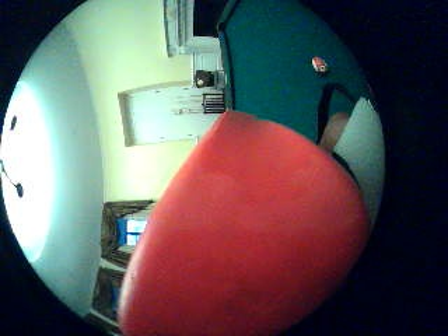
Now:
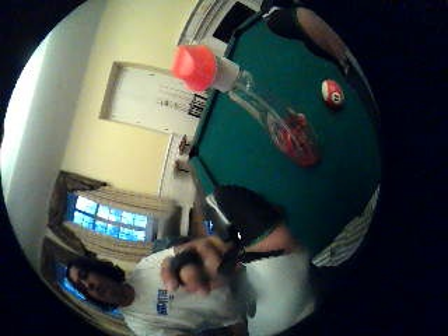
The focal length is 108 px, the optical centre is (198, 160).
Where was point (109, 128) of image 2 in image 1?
[137, 152]
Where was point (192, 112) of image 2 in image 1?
[207, 111]
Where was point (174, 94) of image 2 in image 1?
[184, 101]
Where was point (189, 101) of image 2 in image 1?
[201, 102]
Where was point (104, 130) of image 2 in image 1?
[133, 156]
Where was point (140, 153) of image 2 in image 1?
[174, 164]
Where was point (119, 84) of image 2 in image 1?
[131, 111]
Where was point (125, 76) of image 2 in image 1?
[133, 102]
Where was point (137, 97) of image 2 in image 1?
[152, 116]
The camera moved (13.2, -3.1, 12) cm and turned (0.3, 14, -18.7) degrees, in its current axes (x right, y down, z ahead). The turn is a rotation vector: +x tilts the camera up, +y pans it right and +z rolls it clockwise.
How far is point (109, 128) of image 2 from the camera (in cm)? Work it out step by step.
Same point in image 1: (137, 152)
Lens distortion: too large to triangulate
Estimated depth ~ 211.7 cm
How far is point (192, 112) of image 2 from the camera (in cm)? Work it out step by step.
Same point in image 1: (207, 111)
Lens distortion: small
Without the rotation = (207, 111) rotated by (-0.3, -14, 18.7) degrees = (196, 113)
Disparity in x = 196 - 192 = 4 px, too small to triangulate
Estimated depth ~ 253.0 cm
